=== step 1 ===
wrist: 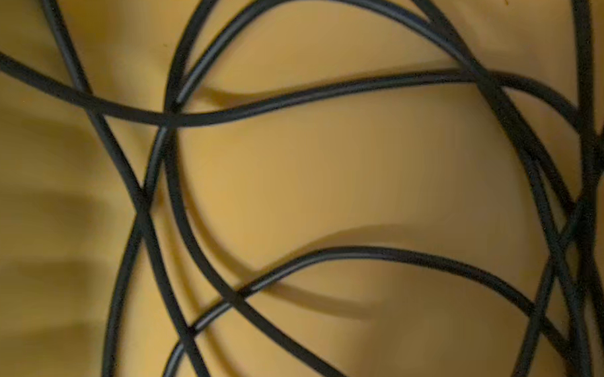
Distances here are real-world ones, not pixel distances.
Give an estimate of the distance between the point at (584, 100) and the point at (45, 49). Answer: 12.2 centimetres
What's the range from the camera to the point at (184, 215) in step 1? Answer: 13.0 centimetres
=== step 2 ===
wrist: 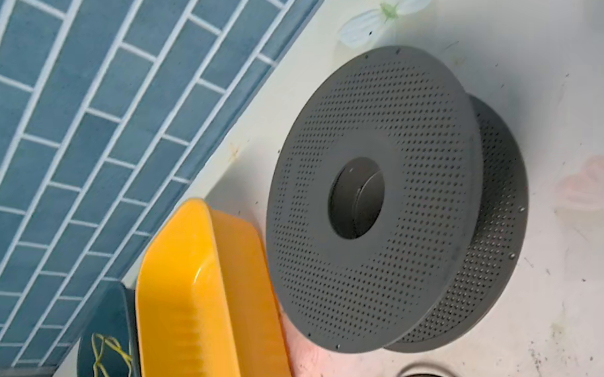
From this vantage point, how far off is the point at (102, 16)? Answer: 53.1 centimetres
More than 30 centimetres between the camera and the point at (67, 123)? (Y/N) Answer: Y
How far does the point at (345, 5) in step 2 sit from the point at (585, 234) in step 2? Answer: 33.4 centimetres
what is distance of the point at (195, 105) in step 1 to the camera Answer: 13.4 centimetres
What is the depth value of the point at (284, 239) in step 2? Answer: 36.4 centimetres
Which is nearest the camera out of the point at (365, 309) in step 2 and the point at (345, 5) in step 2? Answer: the point at (365, 309) in step 2
